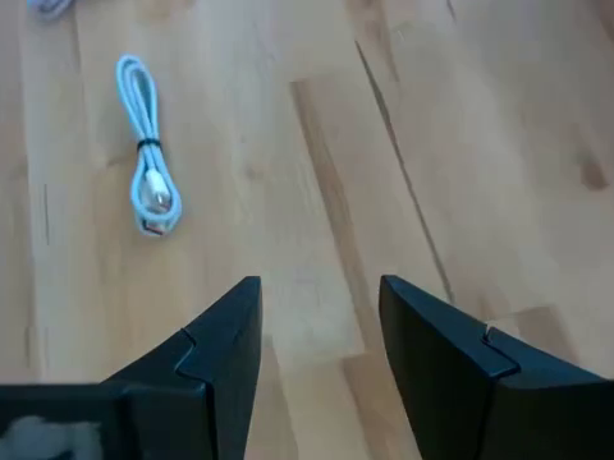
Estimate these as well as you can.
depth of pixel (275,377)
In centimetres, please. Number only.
20.3
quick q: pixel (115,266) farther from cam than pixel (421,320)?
yes
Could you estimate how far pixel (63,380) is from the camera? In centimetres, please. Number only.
22.1
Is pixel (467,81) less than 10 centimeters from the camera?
no
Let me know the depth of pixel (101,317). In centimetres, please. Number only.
22.7
